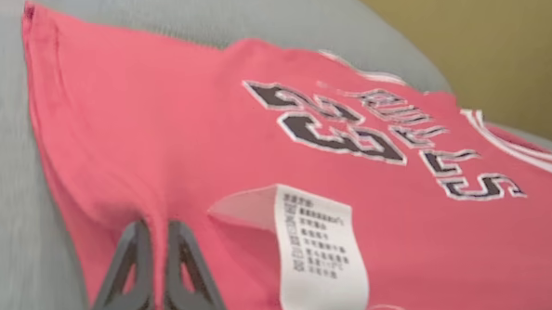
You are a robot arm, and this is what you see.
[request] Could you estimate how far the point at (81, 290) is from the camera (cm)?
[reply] It's about 12.8 centimetres away.
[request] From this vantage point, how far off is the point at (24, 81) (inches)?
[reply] The point at (24, 81) sits about 8.0 inches away.
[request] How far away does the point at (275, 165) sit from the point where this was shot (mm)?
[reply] 198 millimetres from the camera.
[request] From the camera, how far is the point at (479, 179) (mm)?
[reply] I'd estimate 293 millimetres.
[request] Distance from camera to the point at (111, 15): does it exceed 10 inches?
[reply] yes
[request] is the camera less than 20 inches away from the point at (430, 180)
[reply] yes
